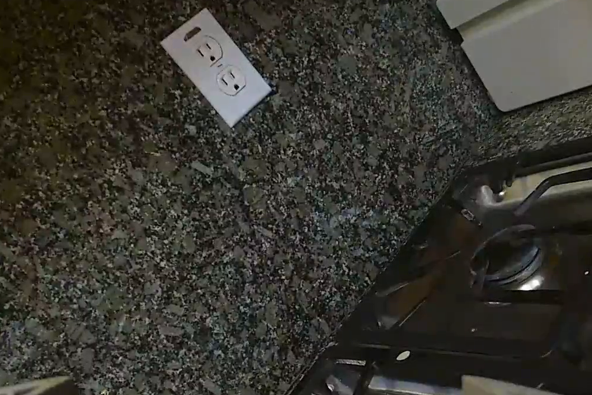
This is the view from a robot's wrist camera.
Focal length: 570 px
**Question:** How long is the white wall outlet at column 200, row 43 please? A rough figure will do.
**Answer:** 111 millimeters

